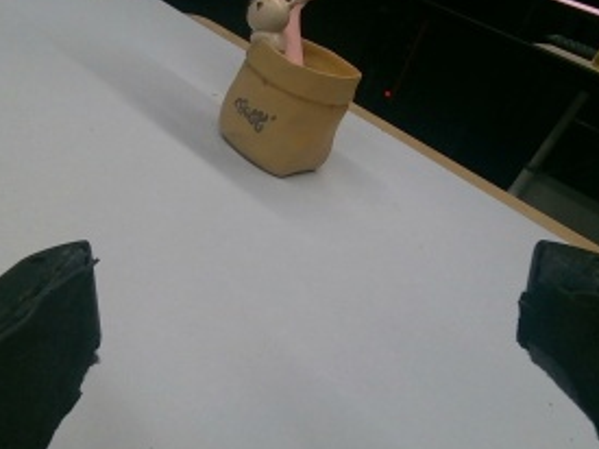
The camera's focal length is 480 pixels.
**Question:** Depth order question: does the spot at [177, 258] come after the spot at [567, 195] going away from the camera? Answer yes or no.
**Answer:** no

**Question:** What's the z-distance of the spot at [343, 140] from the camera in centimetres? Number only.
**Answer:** 43.2

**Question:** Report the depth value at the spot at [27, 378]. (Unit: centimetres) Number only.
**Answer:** 6.2

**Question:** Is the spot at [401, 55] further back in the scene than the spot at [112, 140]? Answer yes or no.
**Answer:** yes

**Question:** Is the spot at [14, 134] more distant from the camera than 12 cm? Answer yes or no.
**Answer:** yes

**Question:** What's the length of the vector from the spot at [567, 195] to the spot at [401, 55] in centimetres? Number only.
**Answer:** 79.1

